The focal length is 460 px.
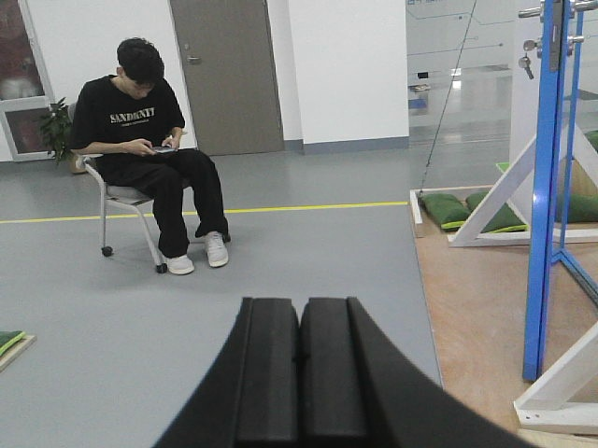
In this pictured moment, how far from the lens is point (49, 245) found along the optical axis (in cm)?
288.3

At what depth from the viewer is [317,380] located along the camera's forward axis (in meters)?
0.088

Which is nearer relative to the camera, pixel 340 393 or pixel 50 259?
pixel 340 393

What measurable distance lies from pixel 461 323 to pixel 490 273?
1.289 feet

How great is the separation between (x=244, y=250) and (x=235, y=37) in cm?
263.7

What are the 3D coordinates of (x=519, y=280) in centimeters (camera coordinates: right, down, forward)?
(90.0, 29.5, 187.2)

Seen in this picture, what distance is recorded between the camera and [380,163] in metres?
3.795

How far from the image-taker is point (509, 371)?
4.589 ft

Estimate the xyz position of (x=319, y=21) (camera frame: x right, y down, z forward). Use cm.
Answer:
(18.1, -161.2, 396.2)

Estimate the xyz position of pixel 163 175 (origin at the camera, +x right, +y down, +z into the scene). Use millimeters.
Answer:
(-627, -154, 2136)

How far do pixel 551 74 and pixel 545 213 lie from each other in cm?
33.6

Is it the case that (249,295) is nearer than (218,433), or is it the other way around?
(218,433)

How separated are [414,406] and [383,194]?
305.2cm

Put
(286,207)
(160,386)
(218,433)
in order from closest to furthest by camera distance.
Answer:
(218,433)
(160,386)
(286,207)

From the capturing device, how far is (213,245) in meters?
2.355

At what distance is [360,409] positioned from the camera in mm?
84

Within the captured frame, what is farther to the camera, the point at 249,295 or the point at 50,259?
the point at 50,259

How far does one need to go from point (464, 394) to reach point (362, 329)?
140.6 centimetres

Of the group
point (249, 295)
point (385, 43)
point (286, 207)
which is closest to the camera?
point (249, 295)

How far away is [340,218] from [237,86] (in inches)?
91.28

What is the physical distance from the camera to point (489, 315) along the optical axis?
1.681 m

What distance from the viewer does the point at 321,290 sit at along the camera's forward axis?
6.584 ft

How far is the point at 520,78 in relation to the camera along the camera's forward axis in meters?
2.321
